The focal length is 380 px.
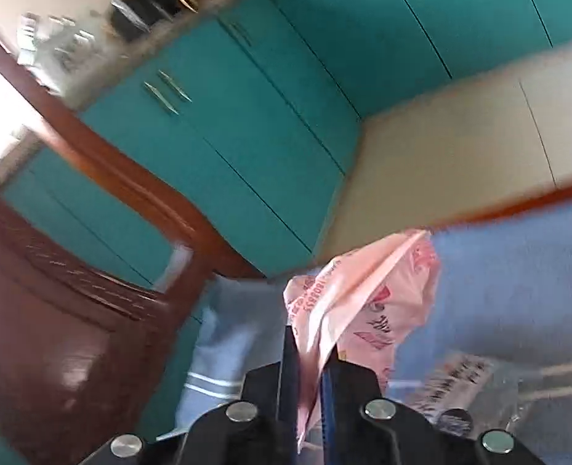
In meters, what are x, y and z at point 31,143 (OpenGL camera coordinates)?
(-0.469, 0.163, -0.567)

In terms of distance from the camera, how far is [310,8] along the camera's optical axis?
1.238m

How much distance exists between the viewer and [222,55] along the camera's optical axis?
0.995 meters

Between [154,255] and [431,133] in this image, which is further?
[431,133]

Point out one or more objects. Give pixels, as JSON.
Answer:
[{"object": "pink printed plastic bag", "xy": [366, 297]}]

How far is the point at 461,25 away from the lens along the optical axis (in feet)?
3.565

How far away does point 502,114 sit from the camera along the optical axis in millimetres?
1034

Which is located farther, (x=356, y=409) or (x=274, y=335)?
(x=274, y=335)

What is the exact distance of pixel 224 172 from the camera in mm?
912

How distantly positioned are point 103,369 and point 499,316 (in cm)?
31.0

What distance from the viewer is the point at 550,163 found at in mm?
788

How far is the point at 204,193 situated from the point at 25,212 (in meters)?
0.409

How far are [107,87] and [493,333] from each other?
81.3 centimetres

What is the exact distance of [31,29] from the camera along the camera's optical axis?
25.28 inches

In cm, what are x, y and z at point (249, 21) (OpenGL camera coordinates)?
(-13.2, 70.2, -112.0)

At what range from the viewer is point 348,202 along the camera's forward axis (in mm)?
1265

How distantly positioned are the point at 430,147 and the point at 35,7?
165.2 cm

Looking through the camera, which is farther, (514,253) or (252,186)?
(252,186)
